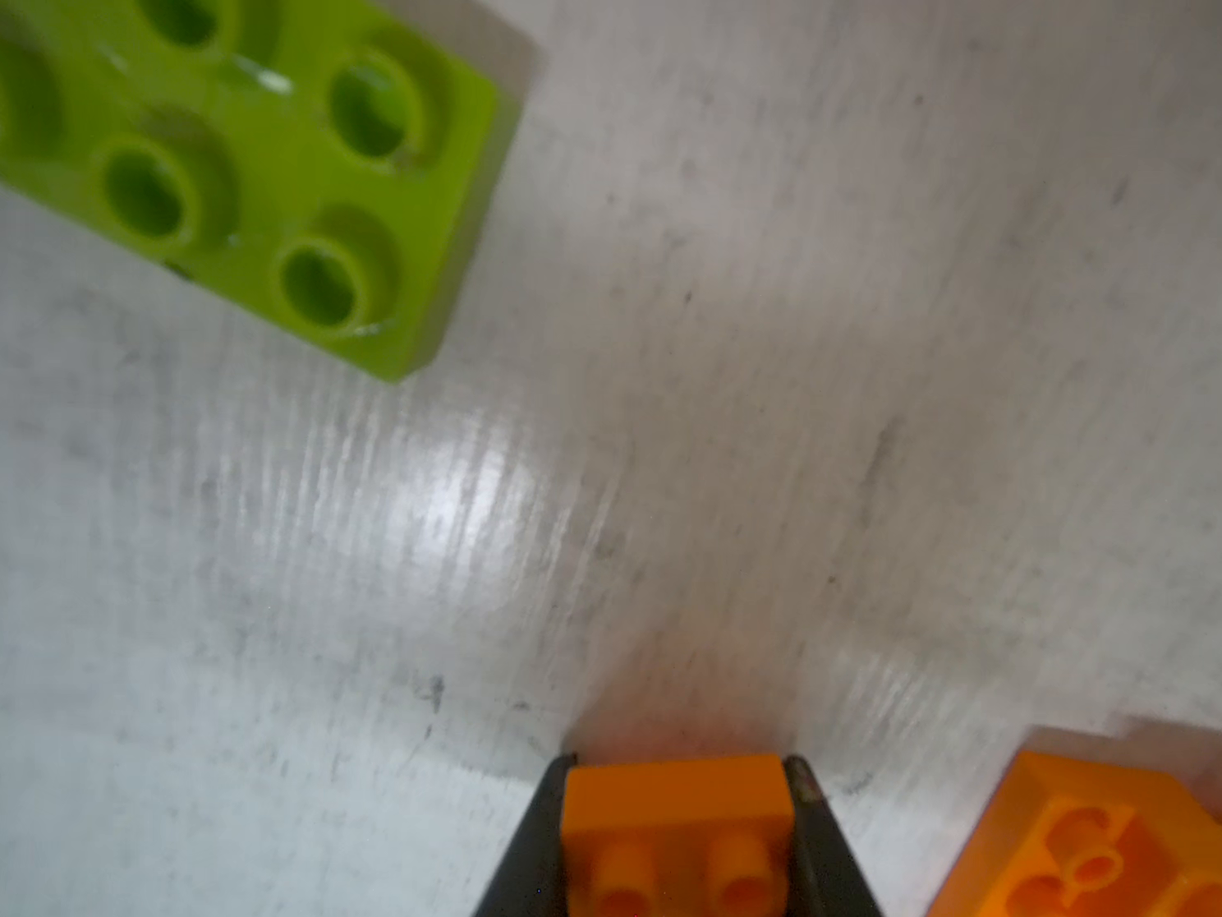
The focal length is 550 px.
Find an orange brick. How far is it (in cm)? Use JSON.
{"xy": [673, 833], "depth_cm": 7.5}
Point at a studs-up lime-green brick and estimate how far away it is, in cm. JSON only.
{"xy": [273, 141], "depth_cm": 6.0}
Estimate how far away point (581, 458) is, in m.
0.08
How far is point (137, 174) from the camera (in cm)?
5.9
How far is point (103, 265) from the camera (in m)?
0.07
